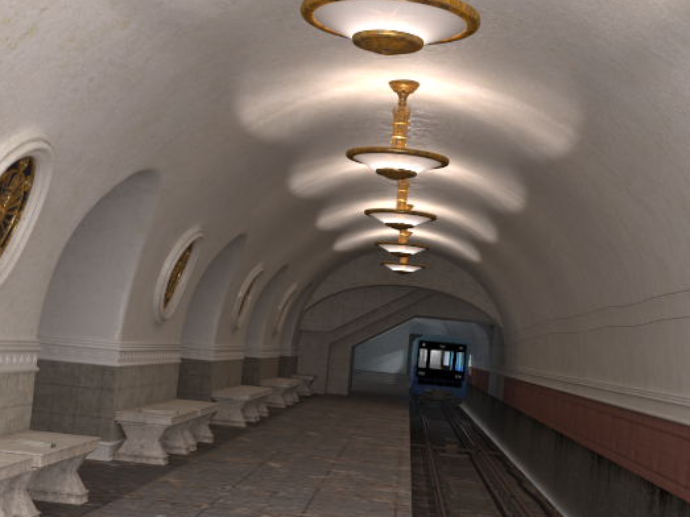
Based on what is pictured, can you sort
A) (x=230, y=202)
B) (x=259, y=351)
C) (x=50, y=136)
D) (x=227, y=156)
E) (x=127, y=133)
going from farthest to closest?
(x=259, y=351) > (x=230, y=202) > (x=227, y=156) > (x=127, y=133) > (x=50, y=136)

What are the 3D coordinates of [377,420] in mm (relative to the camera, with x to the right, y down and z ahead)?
(642, 3162, 22883)

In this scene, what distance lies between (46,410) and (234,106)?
3859 mm

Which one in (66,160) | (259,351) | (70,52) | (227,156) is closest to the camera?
(70,52)

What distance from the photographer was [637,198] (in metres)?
10.8

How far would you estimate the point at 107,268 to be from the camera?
12.1m

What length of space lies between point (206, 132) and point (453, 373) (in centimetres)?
3610

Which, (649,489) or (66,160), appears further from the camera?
(649,489)

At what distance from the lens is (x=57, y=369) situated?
12.1 m

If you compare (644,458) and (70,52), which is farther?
(644,458)

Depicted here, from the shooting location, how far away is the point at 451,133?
13.7m

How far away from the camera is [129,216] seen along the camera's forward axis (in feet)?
38.5

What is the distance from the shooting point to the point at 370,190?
1904 cm

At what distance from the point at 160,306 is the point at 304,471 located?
252 centimetres

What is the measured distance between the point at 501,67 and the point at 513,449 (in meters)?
19.0

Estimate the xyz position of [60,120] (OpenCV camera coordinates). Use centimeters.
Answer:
(-196, -95, 799)

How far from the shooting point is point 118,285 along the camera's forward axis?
1209 centimetres

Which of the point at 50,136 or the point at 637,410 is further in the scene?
the point at 637,410

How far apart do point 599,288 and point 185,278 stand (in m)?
5.18

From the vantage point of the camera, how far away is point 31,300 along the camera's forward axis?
9.07 m

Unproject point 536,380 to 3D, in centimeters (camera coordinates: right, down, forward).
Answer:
(380, 243, 2338)

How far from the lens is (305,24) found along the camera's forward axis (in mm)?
9180

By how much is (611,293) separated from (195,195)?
5.15 metres
